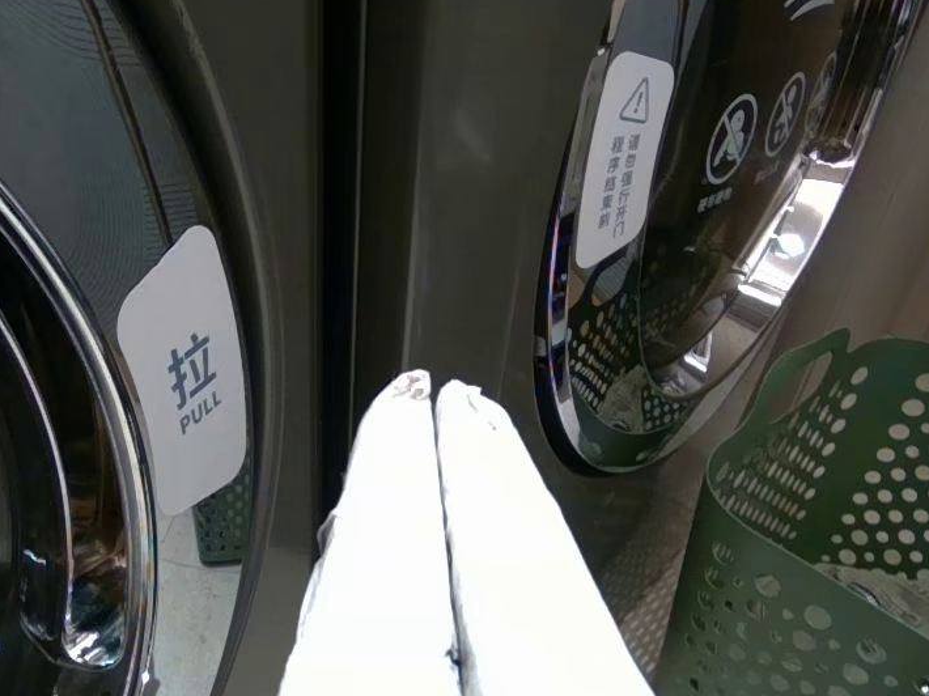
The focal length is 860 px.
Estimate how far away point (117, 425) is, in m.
0.269
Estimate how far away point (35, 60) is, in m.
0.201
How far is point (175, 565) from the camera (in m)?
0.317
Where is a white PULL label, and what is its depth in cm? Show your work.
Location: (635, 97)
Edge pixels: (601, 260), (643, 57)
Apparent span = √((643 - 601)² + (260 - 57)²) = 207 px
Real span ≈ 9.6 cm
Depth = focal length × real span / apparent span = 860 × 9.6 / 207 = 39.9 cm
